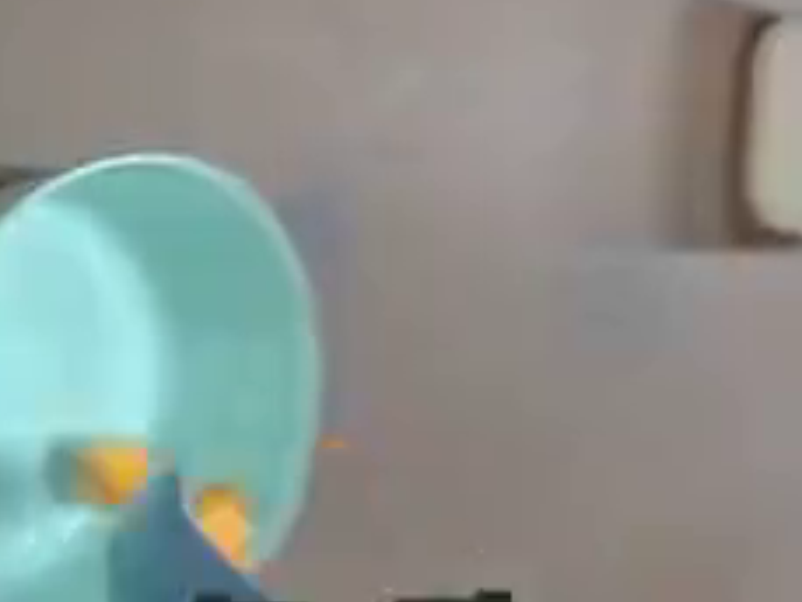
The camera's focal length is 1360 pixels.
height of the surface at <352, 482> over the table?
0.0 centimetres.
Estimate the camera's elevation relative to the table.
26.8 centimetres.
